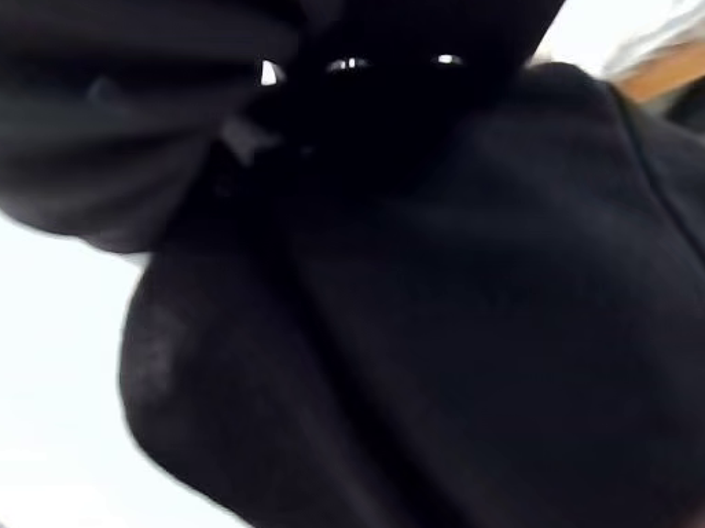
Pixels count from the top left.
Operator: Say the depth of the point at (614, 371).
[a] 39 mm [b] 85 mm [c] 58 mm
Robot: [b]
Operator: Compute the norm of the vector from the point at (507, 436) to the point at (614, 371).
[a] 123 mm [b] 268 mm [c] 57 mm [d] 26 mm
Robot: [d]
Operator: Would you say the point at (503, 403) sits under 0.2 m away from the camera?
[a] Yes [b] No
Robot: [a]
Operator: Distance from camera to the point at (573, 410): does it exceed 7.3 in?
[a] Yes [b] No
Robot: [b]
